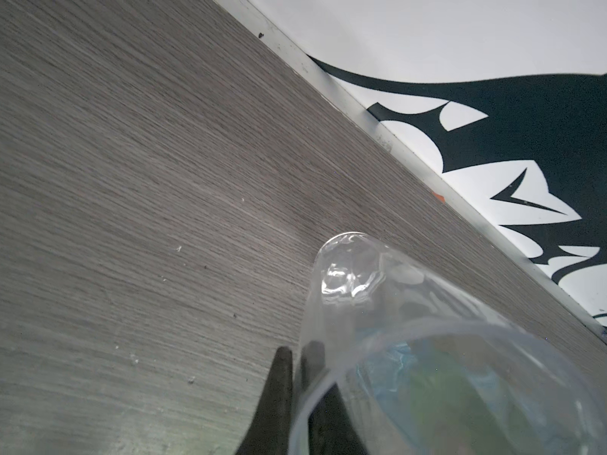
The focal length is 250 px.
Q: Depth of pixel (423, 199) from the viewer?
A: 27.6 centimetres
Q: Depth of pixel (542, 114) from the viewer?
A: 20.7 centimetres
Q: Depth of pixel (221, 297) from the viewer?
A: 18.9 centimetres
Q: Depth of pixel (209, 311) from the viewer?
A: 18.6 centimetres
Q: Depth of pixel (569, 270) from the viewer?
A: 38.9 centimetres
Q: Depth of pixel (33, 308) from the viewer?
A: 14.5 centimetres
